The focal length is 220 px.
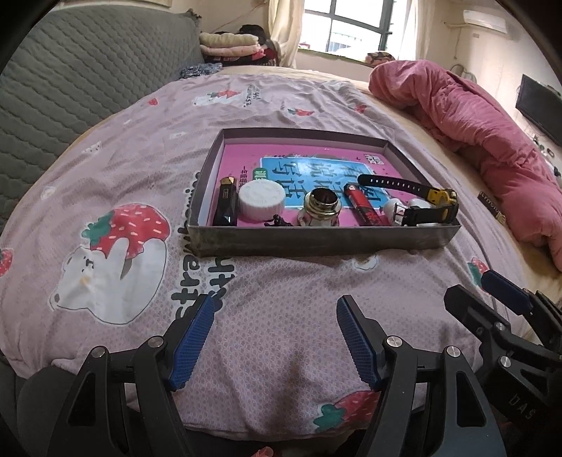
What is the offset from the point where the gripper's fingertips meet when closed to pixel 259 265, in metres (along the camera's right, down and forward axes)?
(-0.015, -0.014, 0.056)

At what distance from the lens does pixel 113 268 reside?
16.7 cm

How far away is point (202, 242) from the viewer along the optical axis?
17.9 cm

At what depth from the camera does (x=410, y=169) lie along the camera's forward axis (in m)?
0.291

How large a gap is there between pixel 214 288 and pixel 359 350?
0.408 feet

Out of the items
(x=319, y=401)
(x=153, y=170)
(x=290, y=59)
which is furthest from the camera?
(x=290, y=59)

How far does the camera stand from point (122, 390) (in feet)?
0.185

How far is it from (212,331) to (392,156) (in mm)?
385

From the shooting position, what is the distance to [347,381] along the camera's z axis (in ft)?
0.439

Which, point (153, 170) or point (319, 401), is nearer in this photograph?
point (319, 401)

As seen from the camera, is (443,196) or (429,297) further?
(443,196)

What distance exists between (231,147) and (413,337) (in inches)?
13.73

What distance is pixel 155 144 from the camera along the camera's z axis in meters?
0.322

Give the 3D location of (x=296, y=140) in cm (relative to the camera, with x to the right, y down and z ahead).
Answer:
(3.3, -17.0, 33.8)

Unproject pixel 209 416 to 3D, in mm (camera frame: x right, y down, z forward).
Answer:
(-49, 128, 114)

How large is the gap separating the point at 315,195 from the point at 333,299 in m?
0.095

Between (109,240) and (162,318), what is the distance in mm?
114

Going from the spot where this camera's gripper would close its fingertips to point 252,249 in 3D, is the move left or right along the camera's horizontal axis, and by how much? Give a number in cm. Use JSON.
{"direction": "left", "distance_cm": 2.1}

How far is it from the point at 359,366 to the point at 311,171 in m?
0.259

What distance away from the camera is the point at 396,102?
2.489ft

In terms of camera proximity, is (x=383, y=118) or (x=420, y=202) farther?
(x=383, y=118)

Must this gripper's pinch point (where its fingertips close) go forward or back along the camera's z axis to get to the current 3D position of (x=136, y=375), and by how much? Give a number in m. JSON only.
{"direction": "back", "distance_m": 0.079}

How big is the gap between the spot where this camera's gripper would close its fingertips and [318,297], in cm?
5.8

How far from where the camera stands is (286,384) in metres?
0.132

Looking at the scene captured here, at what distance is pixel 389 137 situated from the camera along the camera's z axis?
46.2 cm

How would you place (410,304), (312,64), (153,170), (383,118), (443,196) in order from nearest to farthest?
1. (410,304)
2. (443,196)
3. (153,170)
4. (383,118)
5. (312,64)

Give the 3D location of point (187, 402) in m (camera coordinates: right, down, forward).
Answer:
(-0.065, 0.117, 0.115)
